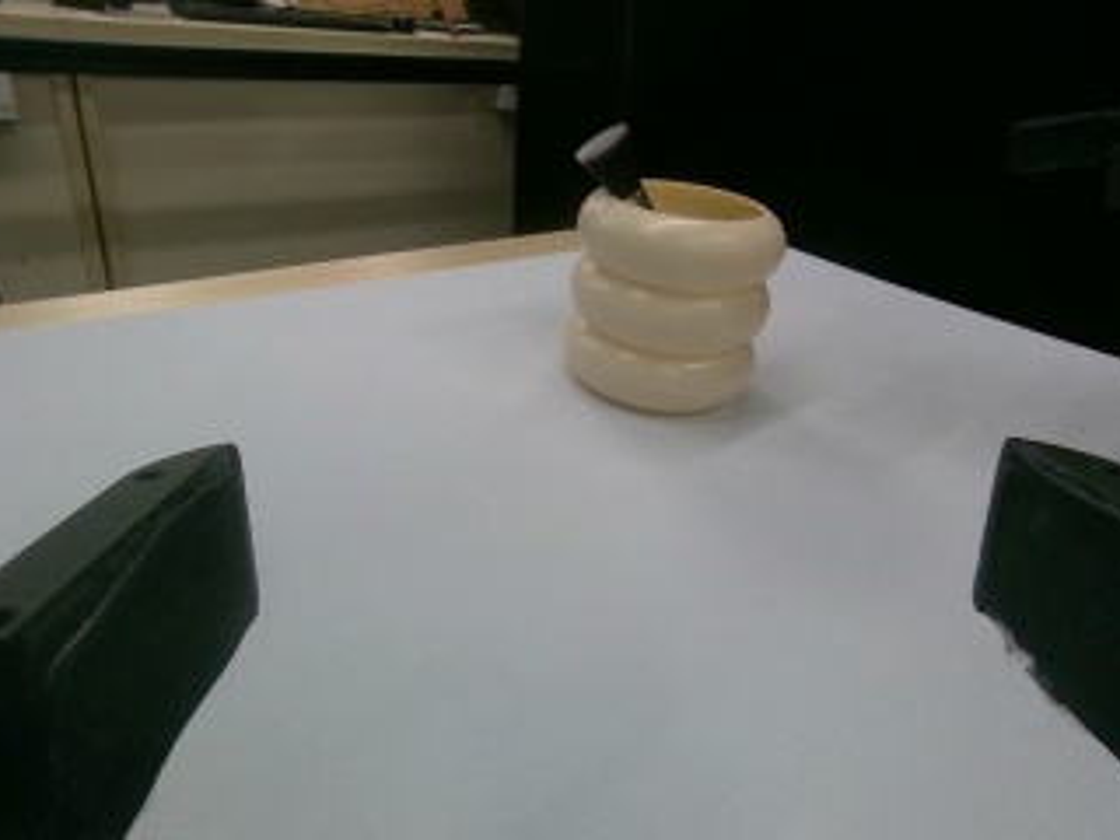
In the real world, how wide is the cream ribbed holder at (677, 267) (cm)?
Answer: roughly 9.7 cm
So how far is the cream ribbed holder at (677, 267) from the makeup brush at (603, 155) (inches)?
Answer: It's about 2.5 in.
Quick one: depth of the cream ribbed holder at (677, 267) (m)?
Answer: The camera is 0.340 m from the cream ribbed holder at (677, 267).
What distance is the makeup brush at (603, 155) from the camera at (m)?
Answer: I'd estimate 0.349 m.
